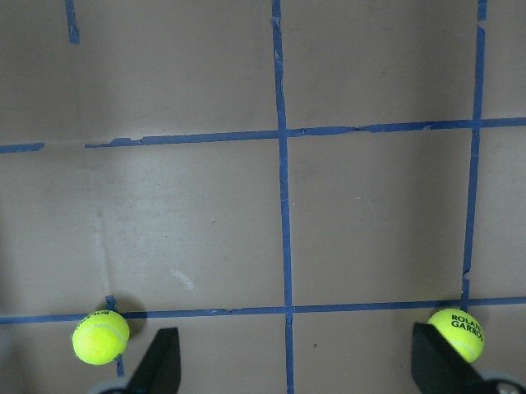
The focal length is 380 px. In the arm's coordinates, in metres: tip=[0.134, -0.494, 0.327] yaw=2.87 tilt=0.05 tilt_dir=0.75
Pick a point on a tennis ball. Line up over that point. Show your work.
Tennis ball: pixel (101, 336)
Spot straight below the gripper: (281, 202)
Offset right in the picture ~ -0.226 m
Offset up in the picture ~ -0.156 m
Picture right, in the arm's axes = (cos(yaw), sin(yaw)) = (cos(2.87), sin(2.87)) = (-0.963, 0.268)
Picture up, in the arm's axes = (-sin(yaw), cos(yaw)) = (-0.268, -0.963)
Move = offset right * picture right + offset up * picture up = -0.226 * (-0.963, 0.268) + (-0.156) * (-0.268, -0.963) = (0.259, 0.090) m
Goal = tip + move = (0.134, -0.494) + (0.259, 0.090) = (0.393, -0.404) m
Distance to move = sqrt(0.259**2 + 0.090**2) = 0.274 m
Lined up already (within 0.02 m)? 0.274 >= 0.02, so no
